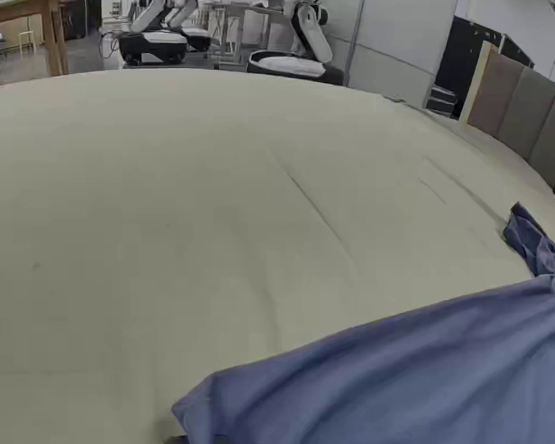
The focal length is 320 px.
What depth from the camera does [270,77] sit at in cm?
83.6

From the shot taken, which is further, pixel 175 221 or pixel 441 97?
pixel 441 97

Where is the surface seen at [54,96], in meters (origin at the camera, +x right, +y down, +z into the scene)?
(-0.394, -0.266, 0.490)

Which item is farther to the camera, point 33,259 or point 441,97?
point 441,97

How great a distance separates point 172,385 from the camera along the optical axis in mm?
127

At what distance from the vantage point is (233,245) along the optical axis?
0.22 meters

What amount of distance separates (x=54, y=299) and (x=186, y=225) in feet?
0.35

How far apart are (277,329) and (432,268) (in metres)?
0.16

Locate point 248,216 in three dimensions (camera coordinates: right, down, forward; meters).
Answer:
(-0.022, -0.005, 0.254)

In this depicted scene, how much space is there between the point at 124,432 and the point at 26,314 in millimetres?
92

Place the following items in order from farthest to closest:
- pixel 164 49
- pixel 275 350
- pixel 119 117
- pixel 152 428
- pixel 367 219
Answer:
pixel 164 49
pixel 119 117
pixel 367 219
pixel 275 350
pixel 152 428

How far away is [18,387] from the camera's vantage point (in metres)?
0.10

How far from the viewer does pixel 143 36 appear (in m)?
2.84

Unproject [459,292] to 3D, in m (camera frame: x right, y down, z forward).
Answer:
(0.155, 0.049, 0.244)

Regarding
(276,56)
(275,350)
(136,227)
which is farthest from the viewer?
(276,56)

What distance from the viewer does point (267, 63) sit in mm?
2280

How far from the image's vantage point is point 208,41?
4.17 m

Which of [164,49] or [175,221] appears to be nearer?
[175,221]

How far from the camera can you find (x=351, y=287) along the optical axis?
8.39 inches

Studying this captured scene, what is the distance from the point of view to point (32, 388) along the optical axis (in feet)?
0.34

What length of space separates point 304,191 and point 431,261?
5.15 inches

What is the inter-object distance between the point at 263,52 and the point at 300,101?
215.2 centimetres

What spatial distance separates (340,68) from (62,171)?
11.793 ft
